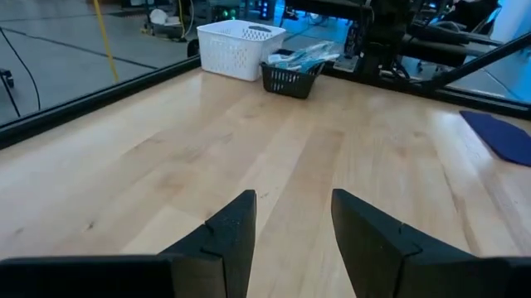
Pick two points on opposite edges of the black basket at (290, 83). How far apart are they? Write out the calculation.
Physical span ≈ 9.7 cm
Edge pixels: (263, 81), (314, 81)
Span in the image = 314 − 263 = 51 px
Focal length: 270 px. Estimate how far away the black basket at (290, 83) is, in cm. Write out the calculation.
Distance = focal length × physical span ÷ span in the image = 270 × 9.7 ÷ 51 = 51.4 cm
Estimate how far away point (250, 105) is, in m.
0.467
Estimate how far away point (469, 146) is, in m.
0.434
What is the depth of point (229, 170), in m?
0.312
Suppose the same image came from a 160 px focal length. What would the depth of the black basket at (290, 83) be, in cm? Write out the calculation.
Distance = focal length × physical span ÷ span in the image = 160 × 9.7 ÷ 51 = 30.4 cm
